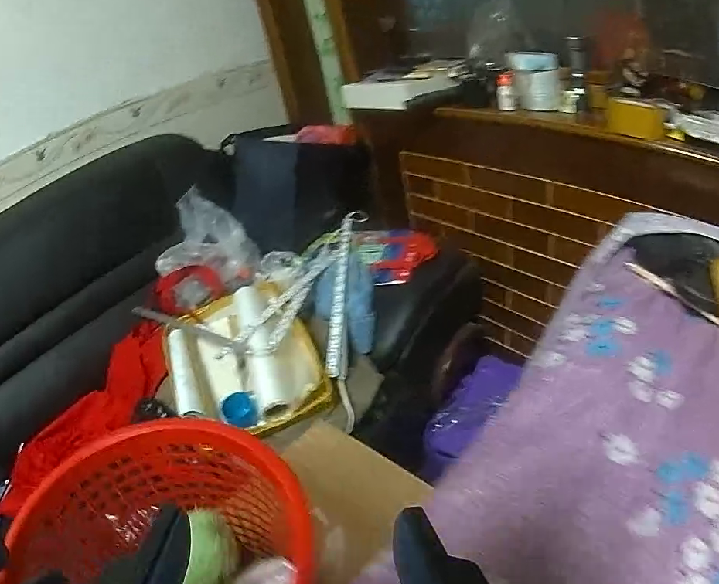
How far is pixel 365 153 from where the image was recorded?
115.2 cm

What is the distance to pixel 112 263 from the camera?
97.9 centimetres

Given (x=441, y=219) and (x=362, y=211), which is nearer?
(x=441, y=219)

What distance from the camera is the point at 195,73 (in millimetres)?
1294

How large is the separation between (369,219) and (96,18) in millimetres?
964

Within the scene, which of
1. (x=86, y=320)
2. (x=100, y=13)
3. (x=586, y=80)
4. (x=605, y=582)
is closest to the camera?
(x=605, y=582)

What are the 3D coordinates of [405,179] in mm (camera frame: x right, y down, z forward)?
(114, -274, 1127)

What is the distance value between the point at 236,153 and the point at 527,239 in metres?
0.672

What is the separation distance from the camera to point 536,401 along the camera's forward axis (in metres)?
0.314

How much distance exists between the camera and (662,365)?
329 mm

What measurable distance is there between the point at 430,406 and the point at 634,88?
0.773 meters

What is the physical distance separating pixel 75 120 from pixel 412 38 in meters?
0.908

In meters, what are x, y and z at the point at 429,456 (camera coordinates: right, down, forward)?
(0.147, 0.323, 0.908)

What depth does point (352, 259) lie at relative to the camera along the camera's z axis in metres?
1.012

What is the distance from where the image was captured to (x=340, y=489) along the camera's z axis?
0.438 m

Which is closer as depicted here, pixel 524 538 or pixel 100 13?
pixel 524 538

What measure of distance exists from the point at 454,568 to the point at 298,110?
1347mm

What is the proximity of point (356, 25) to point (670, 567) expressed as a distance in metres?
1.175

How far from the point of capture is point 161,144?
1099mm

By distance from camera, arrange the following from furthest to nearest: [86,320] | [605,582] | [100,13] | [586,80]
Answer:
1. [100,13]
2. [86,320]
3. [586,80]
4. [605,582]

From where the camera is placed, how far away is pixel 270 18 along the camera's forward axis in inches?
45.24

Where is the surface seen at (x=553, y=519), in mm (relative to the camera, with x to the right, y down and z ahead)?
(116, 122, 233)
